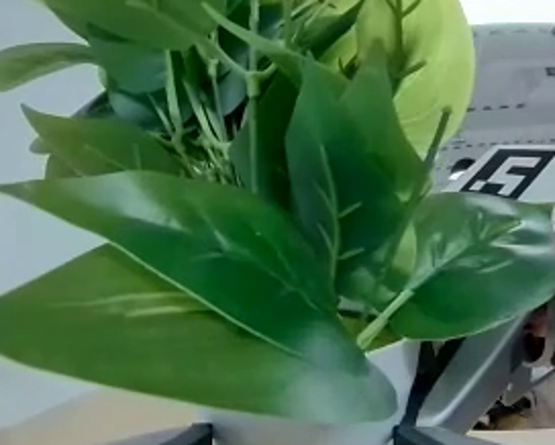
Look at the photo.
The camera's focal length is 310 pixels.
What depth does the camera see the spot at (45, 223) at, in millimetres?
605mm
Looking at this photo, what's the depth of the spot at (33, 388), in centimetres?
48.4cm
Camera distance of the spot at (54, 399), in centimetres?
51.5cm
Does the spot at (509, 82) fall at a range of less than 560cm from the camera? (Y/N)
Y
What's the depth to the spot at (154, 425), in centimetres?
44.9cm
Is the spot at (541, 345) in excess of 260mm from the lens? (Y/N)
N
